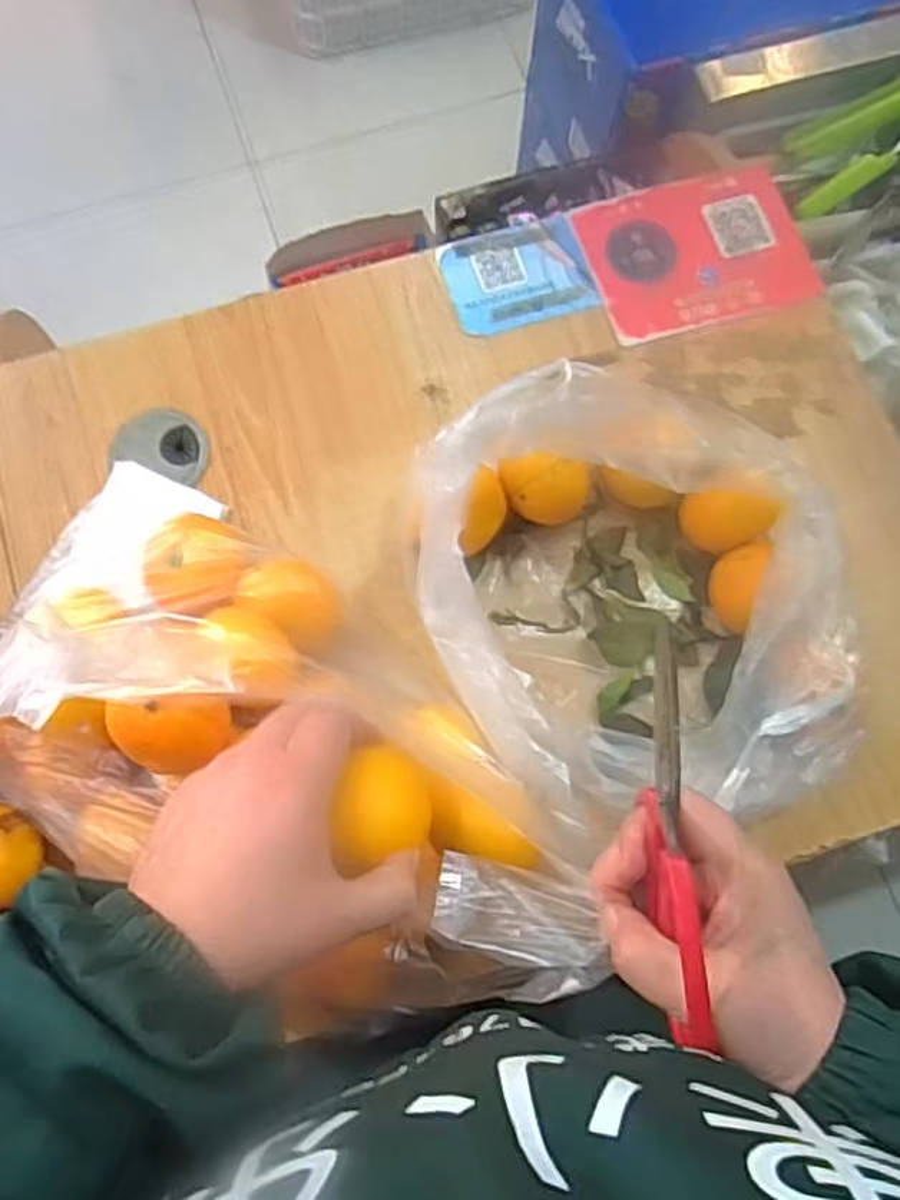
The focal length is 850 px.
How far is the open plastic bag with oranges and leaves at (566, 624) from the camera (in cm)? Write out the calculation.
Opposite edges: (574, 360), (574, 819)
True span ≈ 26.3 cm
Apparent span = 819 − 360 = 459 px
Depth = focal length × true span / apparent span = 850 × 26.3 / 459 = 48.7 cm
